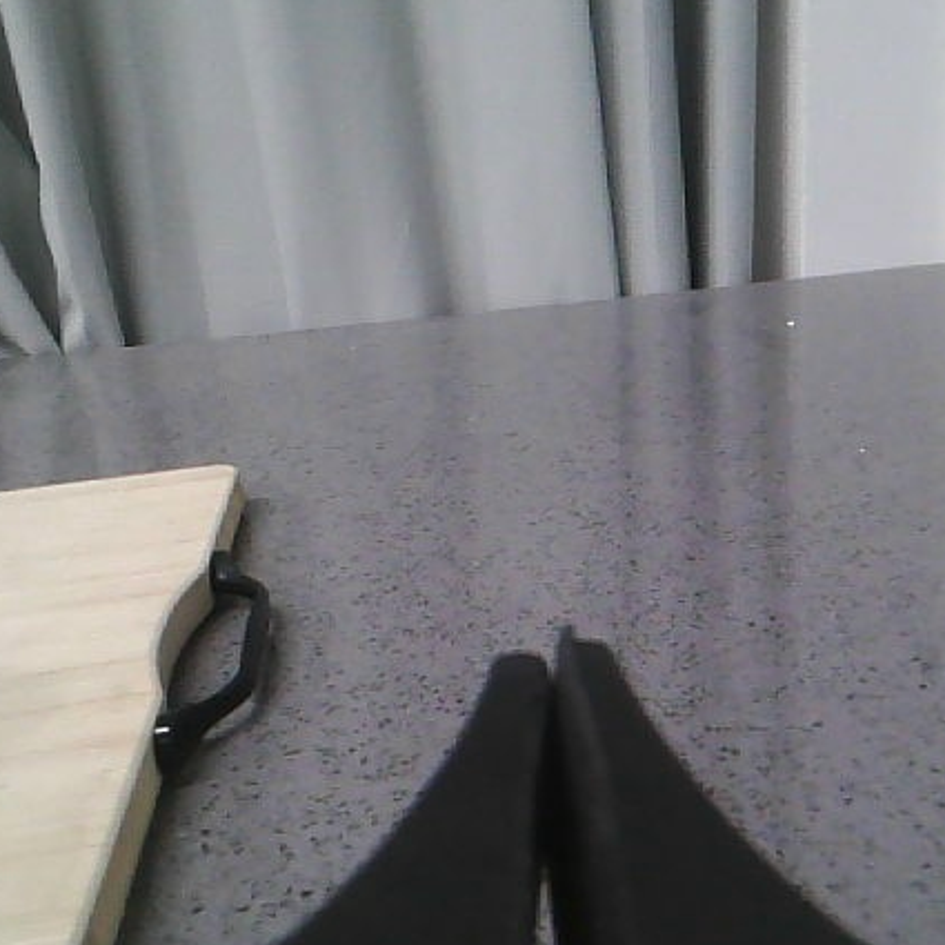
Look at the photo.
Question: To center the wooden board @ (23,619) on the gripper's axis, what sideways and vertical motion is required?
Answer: left by 16.5 cm; down by 10.4 cm

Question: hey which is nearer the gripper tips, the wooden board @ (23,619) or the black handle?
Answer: black handle

